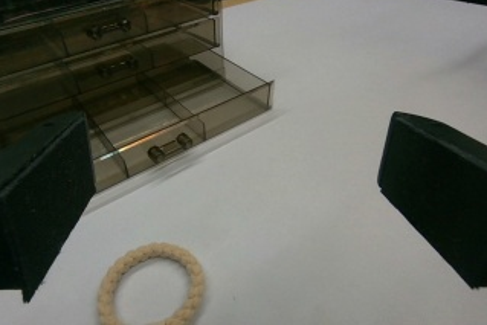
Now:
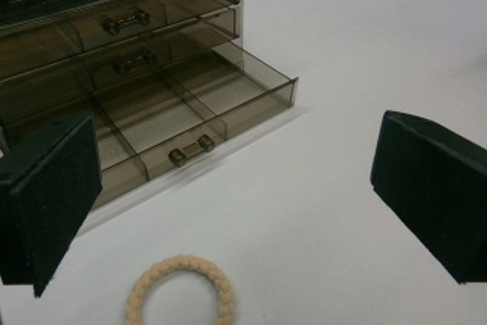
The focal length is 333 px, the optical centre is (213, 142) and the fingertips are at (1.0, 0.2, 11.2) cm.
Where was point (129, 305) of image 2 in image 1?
[102, 288]
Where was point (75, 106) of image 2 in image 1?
[60, 108]
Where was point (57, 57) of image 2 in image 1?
[42, 60]
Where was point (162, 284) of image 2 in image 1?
[136, 271]
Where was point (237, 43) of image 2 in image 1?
[217, 51]
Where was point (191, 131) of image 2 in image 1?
[170, 130]
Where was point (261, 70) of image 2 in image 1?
[241, 77]
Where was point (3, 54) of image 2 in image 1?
out of view
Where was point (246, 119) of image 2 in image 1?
[225, 121]
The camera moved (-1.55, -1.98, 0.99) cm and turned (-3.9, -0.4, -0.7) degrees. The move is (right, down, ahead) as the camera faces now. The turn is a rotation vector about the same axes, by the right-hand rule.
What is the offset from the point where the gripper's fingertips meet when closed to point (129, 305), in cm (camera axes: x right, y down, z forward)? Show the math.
Match in image 1: (102, 288)
Lens distortion: small
Without the rotation = (102, 288) rotated by (3.9, 0.4, 0.7) degrees = (106, 260)
Parallax in y = 260 − 305 = -45 px
Pixels from centre = 260 − 142 = 118 px
Depth = (focal length × move down − pixels from centre × move ahead) / parallax = (333 × (-1.98) − 118 × 0.99) / (-45) = (-659.34 − 116.82) / (-45) = -776.16 / (-45) = 17.2 cm
Right of the camera = (x − centre x) × depth / focal length = (129 − 213) × 17.2 / 333 = -4.3 cm
Down from the camera = (y − centre y) × depth / focal length = (305 − 142) × 17.2 / 333 = 8.4 cm
Offset = (right, down, depth) − fingertips = (-4.3, 8.4, 17.2) − (1.0, 0.2, 11.2) = (-5.3, 8.2, 6.0) cm
Between the fingers? no
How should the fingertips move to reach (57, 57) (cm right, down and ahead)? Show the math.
Match in image 1: (42, 60)
Lens distortion: small
Without the rotation = (42, 60) rotated by (3.9, 0.4, 0.7) degrees = (43, 34)
Parallax in y = 34 − 57 = -23 px
Pixels from centre = 34 − 142 = -108 px
Depth = (focal length × move down − pixels from centre × move ahead) / parallax = (333 × (-1.98) − (-108) × 0.99) / (-23) = (-659.34 − (-106.92)) / (-23) = -552.42 / (-23) = 24.0 cm
Right of the camera ≈ -11.4 cm
Down from the camera ≈ -6.2 cm
Offset = (right, down, depth) − fingertips = (-11.4, -6.2, 24.0) − (1.0, 0.2, 11.2) = (-12.4, -6.4, 12.8) cm
Between the fingers? no
